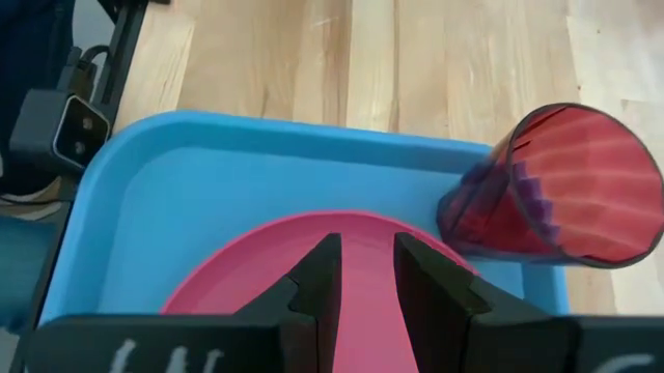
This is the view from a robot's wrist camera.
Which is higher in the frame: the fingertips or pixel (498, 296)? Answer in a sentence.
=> In the frame, the fingertips appear higher than pixel (498, 296).
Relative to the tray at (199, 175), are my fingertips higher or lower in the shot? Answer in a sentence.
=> In the shot, the fingertips appear lower than the tray at (199, 175).
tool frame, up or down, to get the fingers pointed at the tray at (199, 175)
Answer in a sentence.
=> In the tool frame, pointing straight at the tray at (199, 175) requires the gripper to move down.
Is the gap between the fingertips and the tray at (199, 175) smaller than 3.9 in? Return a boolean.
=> False
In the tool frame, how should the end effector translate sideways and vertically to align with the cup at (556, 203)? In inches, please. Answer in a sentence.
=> In the gripper frame, pointing the fingers straight at the cup at (556, 203) calls for a shift of 5.4 in right and 1.2 in down.
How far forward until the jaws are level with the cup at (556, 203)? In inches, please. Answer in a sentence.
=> The along-axis distance from the fingertips to the cup at (556, 203) works out to 4.2 in.
